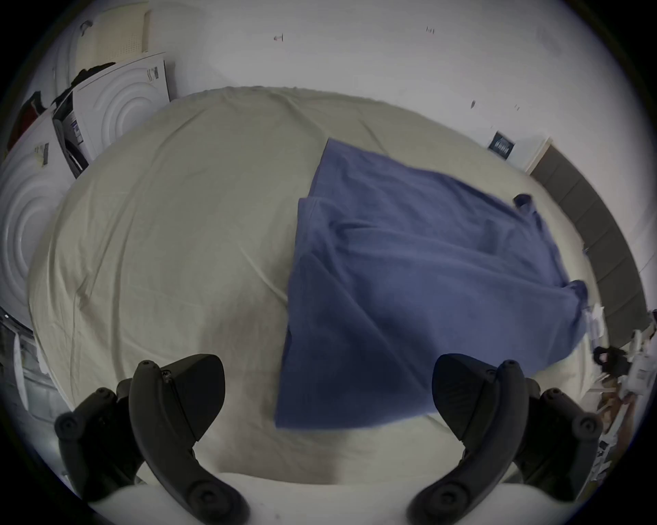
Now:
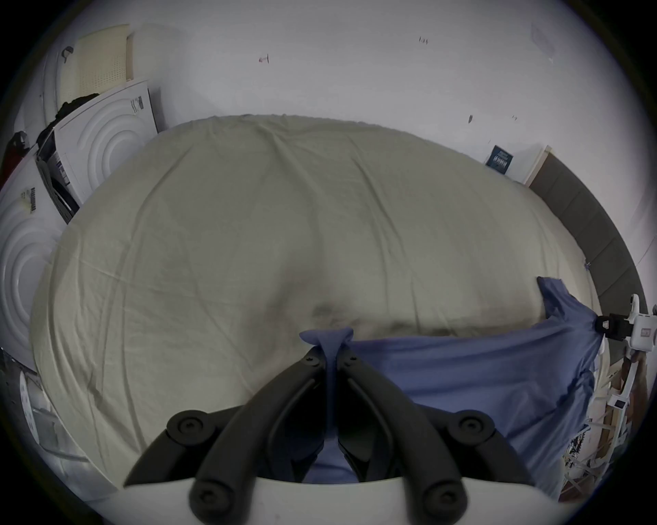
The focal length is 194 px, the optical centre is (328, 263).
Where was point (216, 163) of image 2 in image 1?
[233, 115]
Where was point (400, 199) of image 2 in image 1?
[400, 148]
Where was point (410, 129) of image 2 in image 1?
[414, 108]
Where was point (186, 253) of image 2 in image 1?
[204, 168]
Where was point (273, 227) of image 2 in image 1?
[287, 151]
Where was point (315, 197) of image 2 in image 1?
[324, 136]
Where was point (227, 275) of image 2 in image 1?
[242, 179]
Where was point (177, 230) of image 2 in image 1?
[196, 155]
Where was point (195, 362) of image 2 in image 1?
[198, 245]
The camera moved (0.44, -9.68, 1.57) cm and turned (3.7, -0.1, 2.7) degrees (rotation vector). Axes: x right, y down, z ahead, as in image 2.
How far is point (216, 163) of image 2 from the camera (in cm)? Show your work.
In image 1: (233, 115)
Lens distortion: too large to triangulate
Depth ≈ 33.6 cm
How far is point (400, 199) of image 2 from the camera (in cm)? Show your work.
In image 1: (400, 148)
Lens distortion: too large to triangulate
Depth ≈ 31.6 cm
